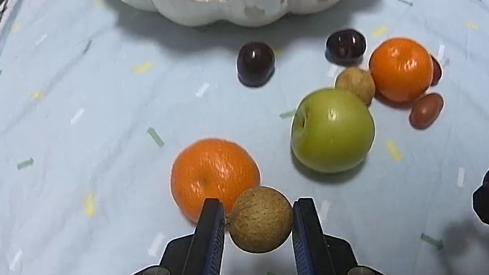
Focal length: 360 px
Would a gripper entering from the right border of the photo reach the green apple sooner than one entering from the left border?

yes

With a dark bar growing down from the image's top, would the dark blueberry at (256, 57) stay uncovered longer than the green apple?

no

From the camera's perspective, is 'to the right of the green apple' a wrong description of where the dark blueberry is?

yes

